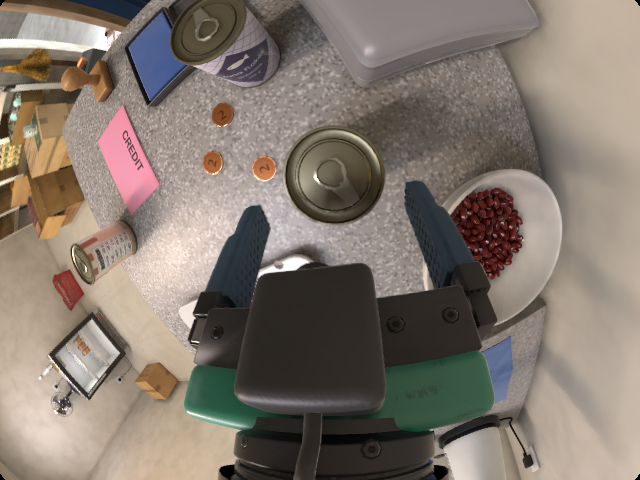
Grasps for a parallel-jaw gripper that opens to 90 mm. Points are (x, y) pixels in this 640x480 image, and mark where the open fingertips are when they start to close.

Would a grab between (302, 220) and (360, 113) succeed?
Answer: Yes

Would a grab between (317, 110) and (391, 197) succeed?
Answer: Yes

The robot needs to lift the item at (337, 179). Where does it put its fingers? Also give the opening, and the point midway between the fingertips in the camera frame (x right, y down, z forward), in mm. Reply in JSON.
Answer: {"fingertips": [[280, 153], [390, 192]], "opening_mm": 79, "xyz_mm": [10, -46, 154]}

